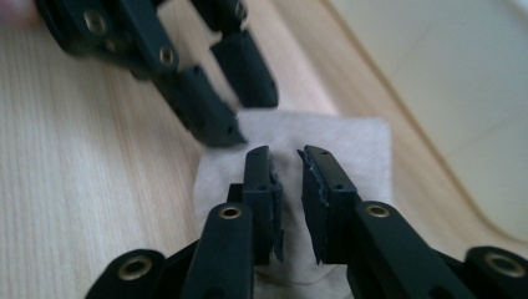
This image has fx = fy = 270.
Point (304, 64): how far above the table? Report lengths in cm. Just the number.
0.0
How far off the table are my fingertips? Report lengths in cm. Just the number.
2.5
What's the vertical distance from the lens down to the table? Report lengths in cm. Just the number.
12.5
